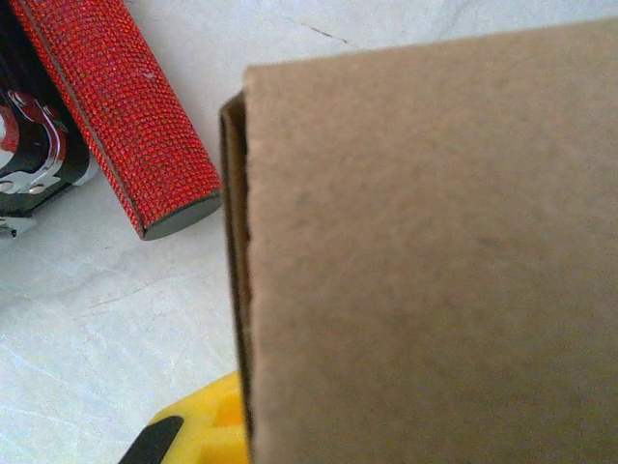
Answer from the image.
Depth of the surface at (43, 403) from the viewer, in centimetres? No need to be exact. Depth: 18 centimetres.
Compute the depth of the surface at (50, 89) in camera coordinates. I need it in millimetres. Close to 150 millimetres.
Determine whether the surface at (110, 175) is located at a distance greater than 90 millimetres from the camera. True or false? true
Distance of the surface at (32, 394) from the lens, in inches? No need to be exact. Somewhere near 7 inches.
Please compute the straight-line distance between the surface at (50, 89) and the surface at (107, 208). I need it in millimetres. Around 54 millimetres.
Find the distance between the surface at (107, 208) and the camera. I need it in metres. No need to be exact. It's 0.18 metres away.
